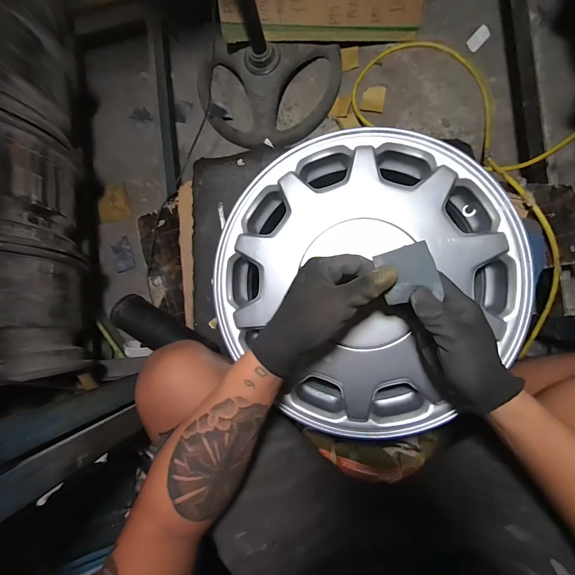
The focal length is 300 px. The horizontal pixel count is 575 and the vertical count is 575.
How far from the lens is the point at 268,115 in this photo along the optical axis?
2.751ft

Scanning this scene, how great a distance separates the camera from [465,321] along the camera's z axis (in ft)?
0.935

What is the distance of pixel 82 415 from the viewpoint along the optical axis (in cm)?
41.7

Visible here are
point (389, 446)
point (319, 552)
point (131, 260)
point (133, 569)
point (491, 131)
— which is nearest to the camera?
point (133, 569)

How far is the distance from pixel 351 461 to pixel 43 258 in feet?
2.286

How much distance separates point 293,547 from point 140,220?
2.303 feet

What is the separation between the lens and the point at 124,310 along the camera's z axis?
0.630 m

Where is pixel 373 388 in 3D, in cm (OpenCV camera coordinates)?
(12.1, 14.2, 41.8)

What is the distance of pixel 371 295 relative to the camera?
0.283 metres

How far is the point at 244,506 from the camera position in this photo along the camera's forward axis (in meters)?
0.374

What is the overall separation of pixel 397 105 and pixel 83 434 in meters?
0.999

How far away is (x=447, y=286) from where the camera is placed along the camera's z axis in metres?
0.298

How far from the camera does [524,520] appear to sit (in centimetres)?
33.5

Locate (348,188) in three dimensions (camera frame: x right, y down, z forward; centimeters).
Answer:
(8.5, -13.9, 41.8)

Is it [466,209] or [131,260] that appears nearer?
[466,209]

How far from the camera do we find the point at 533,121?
62.0 cm

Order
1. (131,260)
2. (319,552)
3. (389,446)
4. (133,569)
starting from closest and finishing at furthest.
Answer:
(133,569) → (319,552) → (389,446) → (131,260)

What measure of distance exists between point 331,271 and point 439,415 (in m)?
0.273

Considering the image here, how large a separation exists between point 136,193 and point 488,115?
0.991 m

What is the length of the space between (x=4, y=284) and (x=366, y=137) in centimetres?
66.2

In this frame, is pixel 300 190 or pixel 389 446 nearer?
pixel 300 190

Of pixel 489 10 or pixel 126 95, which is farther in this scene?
pixel 126 95

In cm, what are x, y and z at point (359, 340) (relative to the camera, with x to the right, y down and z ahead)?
(9.9, 7.3, 40.9)
